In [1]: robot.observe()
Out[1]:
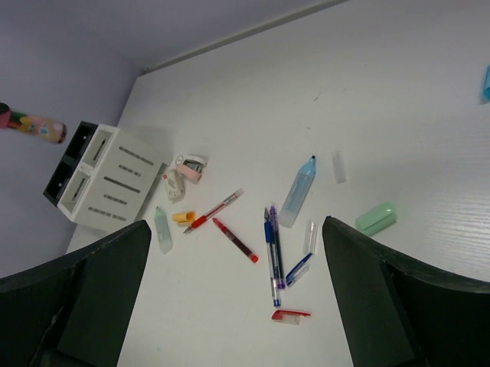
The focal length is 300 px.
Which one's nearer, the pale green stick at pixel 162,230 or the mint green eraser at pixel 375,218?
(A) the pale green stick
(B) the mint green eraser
B
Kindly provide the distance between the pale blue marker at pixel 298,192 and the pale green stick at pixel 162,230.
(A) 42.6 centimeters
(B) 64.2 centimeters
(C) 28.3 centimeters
C
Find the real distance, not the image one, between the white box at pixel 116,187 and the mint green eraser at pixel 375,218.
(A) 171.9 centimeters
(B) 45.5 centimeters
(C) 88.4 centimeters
B
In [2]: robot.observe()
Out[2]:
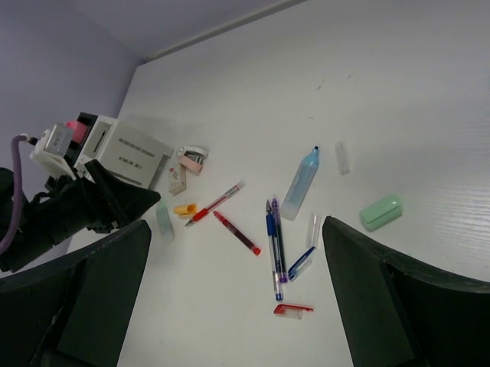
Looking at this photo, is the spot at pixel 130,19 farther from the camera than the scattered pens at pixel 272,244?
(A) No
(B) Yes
B
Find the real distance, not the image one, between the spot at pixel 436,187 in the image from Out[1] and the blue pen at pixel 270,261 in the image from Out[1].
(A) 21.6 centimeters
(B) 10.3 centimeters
A
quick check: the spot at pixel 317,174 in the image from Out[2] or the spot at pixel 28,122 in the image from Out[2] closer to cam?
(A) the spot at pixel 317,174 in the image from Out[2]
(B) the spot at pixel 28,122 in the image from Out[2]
A
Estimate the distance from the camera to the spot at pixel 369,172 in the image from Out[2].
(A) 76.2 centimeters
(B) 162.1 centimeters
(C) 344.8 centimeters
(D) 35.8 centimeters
D
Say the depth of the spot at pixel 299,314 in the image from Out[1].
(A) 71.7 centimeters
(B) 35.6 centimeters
B
